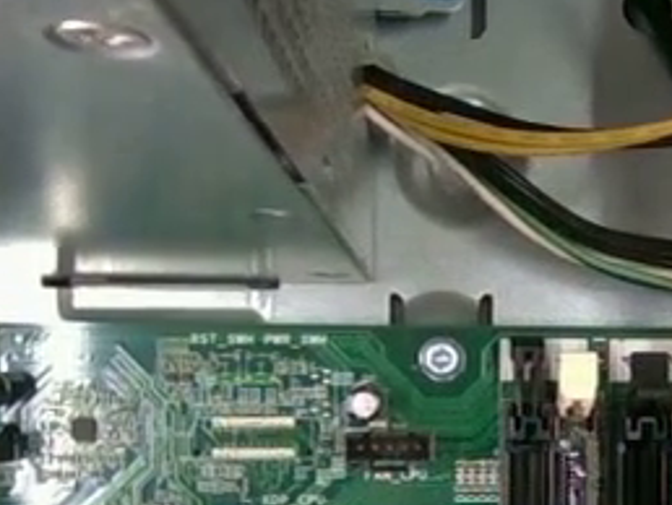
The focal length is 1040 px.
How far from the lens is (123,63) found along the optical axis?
0.074 meters

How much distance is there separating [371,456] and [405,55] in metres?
0.079

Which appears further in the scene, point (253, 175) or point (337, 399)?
point (337, 399)

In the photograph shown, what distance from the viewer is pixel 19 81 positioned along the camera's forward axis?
0.263 feet

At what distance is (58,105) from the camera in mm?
86

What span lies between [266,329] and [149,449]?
3.0 cm

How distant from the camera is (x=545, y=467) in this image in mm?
180

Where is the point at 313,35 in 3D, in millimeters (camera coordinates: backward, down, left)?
(-122, -24, 2)

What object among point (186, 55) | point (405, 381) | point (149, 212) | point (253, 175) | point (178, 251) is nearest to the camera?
point (186, 55)

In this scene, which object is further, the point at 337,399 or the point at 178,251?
the point at 337,399

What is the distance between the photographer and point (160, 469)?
0.634ft

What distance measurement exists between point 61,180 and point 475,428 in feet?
0.320

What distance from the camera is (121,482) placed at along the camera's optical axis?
0.194m

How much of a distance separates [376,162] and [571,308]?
0.154ft

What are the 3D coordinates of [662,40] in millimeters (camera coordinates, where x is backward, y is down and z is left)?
(-203, -42, -64)

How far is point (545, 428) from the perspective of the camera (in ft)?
0.594

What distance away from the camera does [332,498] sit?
189 mm

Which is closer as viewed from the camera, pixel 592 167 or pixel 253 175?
pixel 253 175

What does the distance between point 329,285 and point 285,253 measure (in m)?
0.036

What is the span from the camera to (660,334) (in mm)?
186

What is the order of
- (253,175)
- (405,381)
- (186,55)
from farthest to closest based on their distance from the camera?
(405,381)
(253,175)
(186,55)

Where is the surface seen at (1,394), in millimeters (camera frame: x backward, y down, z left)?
(-197, 26, 59)

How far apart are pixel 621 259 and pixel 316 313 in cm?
5.8
